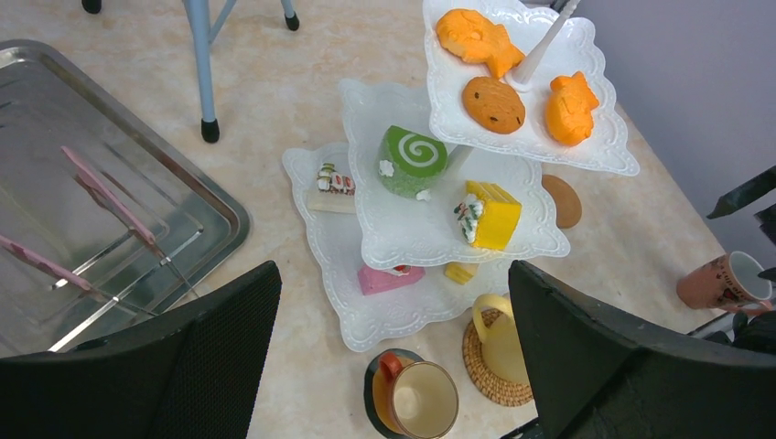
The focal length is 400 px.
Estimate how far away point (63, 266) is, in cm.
35.8
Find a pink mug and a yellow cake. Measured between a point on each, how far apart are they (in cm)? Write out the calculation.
Pink mug: pixel (723, 285), depth ≈ 52.3 cm
Yellow cake: pixel (489, 209), depth ≈ 31.6 cm
Gap in the image plane ≈ 37.7 cm
Depth gap = 52.3 − 31.6 = 20.7 cm
Total distance = √(gap in the image plane² + depth gap²) = √(37.7² + 20.7²) = 43.0 cm
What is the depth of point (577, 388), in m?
0.10
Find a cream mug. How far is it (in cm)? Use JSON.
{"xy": [502, 351], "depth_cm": 39.1}
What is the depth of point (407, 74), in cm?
62.8
